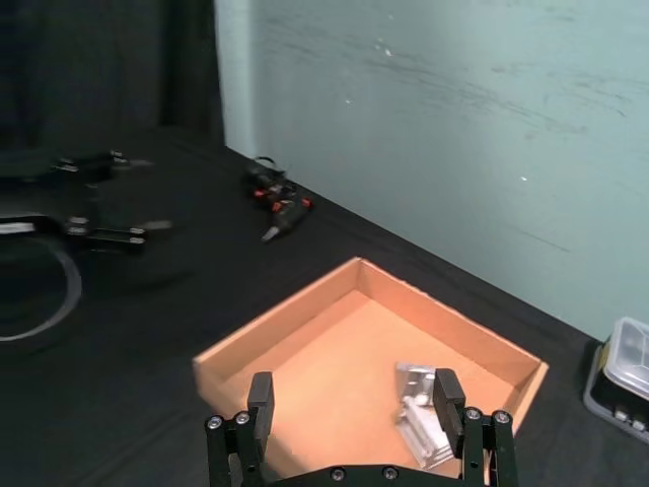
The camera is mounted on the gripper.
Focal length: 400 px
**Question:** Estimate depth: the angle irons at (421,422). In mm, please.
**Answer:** 274 millimeters

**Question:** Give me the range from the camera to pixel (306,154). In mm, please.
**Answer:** 1008 millimeters

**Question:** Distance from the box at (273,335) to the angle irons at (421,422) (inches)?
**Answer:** 5.7 inches

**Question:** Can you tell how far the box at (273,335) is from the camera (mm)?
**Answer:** 355 millimeters

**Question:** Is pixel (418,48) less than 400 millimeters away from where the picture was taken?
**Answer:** No

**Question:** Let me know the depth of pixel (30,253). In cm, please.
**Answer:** 42.7 centimeters

